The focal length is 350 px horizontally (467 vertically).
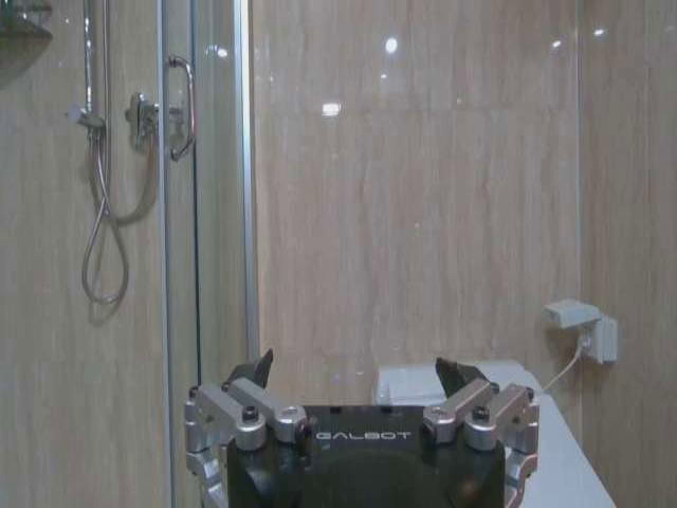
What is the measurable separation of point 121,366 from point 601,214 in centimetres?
152.1

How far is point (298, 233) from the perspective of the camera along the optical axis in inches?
43.84

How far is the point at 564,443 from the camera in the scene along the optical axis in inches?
27.10

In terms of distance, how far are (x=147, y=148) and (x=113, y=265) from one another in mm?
305

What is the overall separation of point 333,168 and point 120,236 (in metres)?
0.712

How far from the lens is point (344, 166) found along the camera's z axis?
1.108 meters

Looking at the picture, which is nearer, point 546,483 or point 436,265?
point 546,483

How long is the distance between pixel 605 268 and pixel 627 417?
1.013ft

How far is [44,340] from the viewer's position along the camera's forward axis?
1.113 metres

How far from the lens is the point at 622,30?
923 millimetres

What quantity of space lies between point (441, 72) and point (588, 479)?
0.902 m

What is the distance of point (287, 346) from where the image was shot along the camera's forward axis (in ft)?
3.660

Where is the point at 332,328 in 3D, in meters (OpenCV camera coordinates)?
(-0.032, 0.165, 1.112)

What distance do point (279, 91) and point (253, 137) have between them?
0.144 metres

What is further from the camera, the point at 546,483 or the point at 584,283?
the point at 584,283

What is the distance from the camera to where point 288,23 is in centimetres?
113.3

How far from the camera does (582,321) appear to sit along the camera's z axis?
37.78 inches

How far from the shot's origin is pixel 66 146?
1.122 meters

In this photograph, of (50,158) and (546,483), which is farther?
(50,158)

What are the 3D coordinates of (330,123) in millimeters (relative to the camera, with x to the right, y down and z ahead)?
(-39, -333, 1114)

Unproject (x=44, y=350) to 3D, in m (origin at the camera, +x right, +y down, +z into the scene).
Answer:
(-0.967, 0.220, 1.112)
